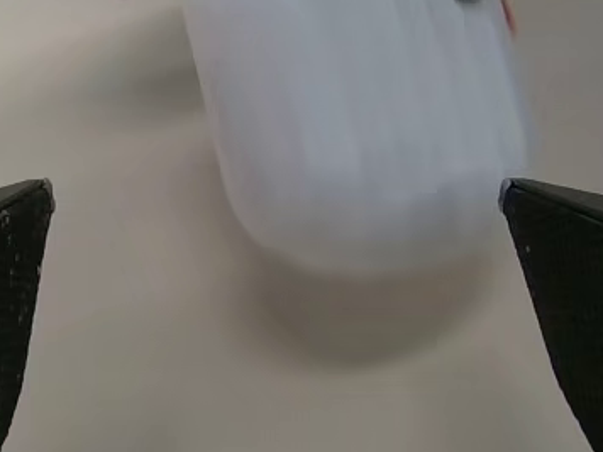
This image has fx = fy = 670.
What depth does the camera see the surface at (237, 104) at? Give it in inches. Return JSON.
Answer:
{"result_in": 5.1}
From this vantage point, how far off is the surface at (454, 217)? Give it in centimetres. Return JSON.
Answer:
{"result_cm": 12.8}
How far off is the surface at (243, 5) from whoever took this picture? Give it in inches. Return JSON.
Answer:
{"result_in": 4.9}
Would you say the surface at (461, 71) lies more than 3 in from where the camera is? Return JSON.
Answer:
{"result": true}
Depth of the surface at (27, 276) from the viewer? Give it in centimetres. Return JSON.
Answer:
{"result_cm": 8.8}
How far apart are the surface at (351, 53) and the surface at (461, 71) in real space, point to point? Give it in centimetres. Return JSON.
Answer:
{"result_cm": 2.3}
